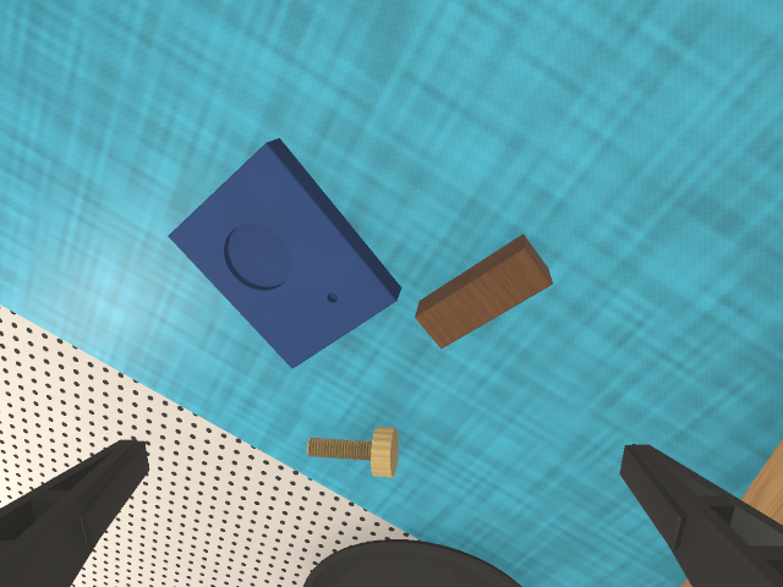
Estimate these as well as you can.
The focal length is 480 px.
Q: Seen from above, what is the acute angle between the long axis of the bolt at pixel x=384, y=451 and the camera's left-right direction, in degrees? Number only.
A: 5
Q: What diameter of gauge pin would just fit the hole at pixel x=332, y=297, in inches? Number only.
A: 0.2
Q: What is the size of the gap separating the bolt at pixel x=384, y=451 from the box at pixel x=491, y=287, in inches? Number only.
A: 2.3
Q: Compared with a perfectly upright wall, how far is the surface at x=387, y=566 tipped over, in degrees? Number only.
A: 90
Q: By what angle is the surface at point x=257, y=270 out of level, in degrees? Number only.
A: 0
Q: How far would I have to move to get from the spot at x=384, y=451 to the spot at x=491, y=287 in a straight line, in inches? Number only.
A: 3.9
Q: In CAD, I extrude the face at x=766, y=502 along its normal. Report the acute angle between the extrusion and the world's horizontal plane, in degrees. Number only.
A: 0
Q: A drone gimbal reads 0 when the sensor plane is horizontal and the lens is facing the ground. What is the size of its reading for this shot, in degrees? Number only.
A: 27
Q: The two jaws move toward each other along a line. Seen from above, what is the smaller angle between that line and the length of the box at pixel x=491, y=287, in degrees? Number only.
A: 40
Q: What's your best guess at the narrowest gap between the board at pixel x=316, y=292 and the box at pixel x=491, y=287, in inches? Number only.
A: 0.4
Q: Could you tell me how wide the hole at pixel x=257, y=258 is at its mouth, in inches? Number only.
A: 1.2
